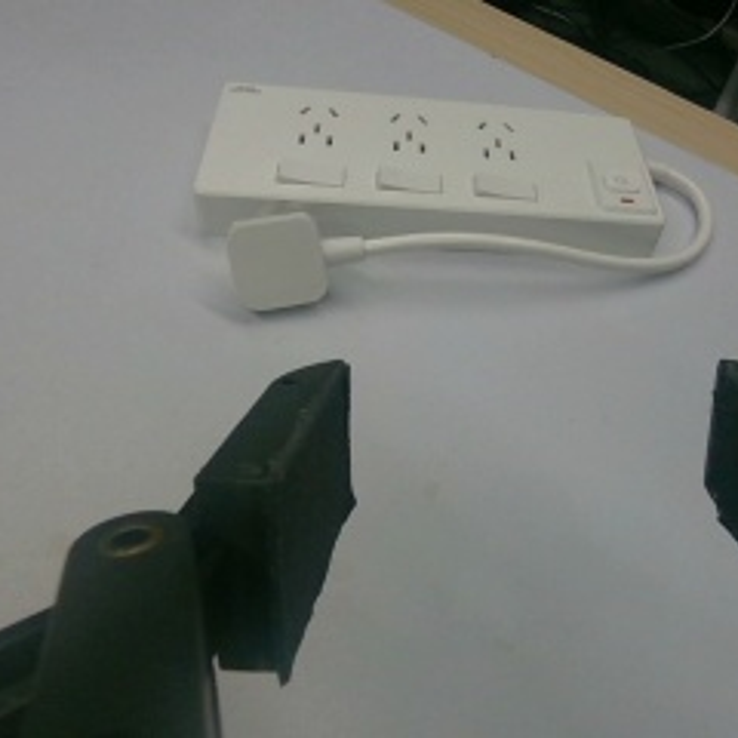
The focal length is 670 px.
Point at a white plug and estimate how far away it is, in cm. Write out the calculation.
Location: (278, 262)
Opposite edges: (230, 270), (321, 255)
Apparent size = sqrt((321 - 230)^2 + (270 - 255)^2) = 92 px
Physical size ≈ 3.6 cm
Distance = focal length * physical size / apparent size = 670 * 3.6 / 92 = 26.2 cm
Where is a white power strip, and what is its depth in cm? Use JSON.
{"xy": [425, 158], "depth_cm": 31.8}
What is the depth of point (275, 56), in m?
0.399
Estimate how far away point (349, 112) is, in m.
0.333
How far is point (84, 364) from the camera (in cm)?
25.2
